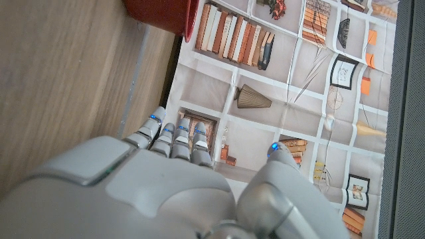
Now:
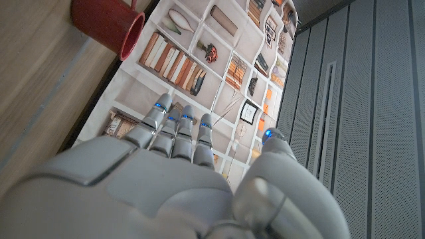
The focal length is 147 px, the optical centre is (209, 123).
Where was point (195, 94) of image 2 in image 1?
[265, 68]
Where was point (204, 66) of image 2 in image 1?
[271, 26]
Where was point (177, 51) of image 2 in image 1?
[235, 18]
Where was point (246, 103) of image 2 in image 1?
[338, 60]
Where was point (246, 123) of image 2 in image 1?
[340, 89]
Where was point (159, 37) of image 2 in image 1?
[211, 8]
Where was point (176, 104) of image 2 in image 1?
[244, 87]
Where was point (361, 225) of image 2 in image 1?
out of view
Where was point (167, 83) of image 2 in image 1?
[229, 64]
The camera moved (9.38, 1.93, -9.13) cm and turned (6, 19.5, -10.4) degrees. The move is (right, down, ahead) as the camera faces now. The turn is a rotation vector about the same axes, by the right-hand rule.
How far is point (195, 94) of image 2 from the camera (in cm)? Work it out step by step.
In image 1: (265, 68)
Lens distortion: small, but non-square pixels can throw off triangulation
Depth by eye ≈ 65.1 cm
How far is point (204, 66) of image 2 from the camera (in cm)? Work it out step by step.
In image 1: (271, 26)
Lens distortion: small, but non-square pixels can throw off triangulation
Depth by eye ≈ 67.8 cm
